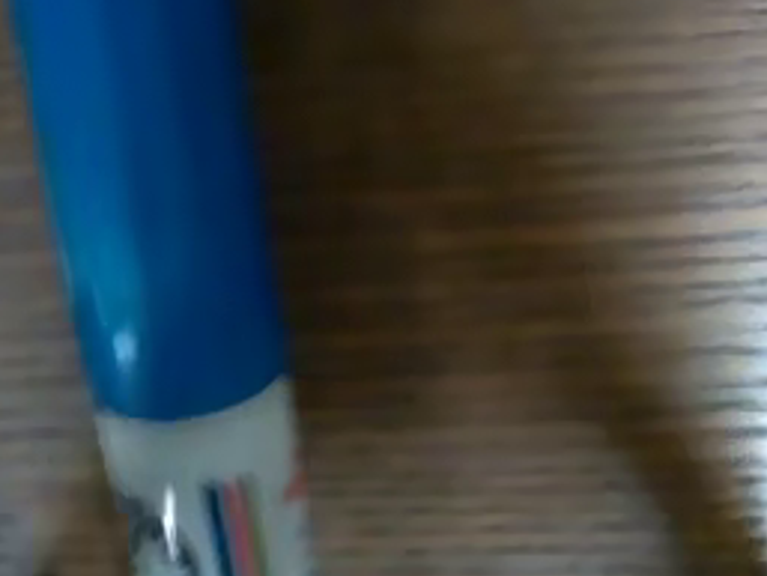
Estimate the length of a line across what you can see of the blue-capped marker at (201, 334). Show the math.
True size ≈ 1.4 cm
Edges: (82, 351), (280, 323)
Size in pixels = √((280 - 82)² + (351 - 323)²) = 200 px
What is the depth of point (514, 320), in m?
0.084
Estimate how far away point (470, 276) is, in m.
0.083
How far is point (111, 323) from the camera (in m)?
0.067
